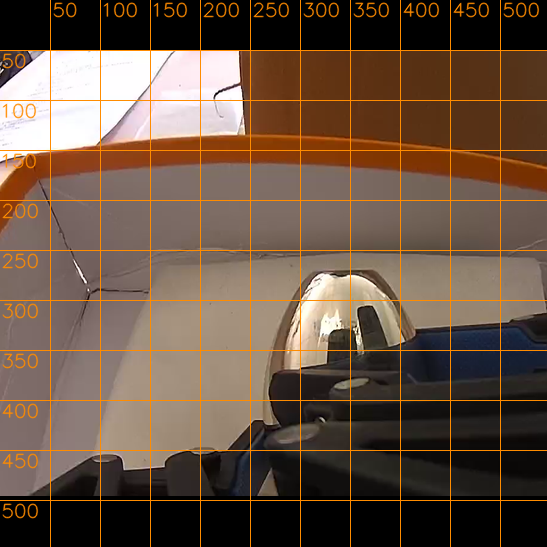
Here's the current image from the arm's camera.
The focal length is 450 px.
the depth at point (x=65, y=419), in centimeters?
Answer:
About 21.1 cm
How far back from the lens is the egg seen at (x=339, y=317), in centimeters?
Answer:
About 14.3 cm
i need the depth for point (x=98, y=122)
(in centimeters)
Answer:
About 39.5 cm
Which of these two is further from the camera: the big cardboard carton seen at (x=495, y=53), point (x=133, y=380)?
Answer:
The big cardboard carton seen at (x=495, y=53)
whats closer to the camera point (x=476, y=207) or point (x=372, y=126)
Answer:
Point (x=476, y=207)
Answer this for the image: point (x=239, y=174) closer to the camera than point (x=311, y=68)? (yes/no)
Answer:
Yes
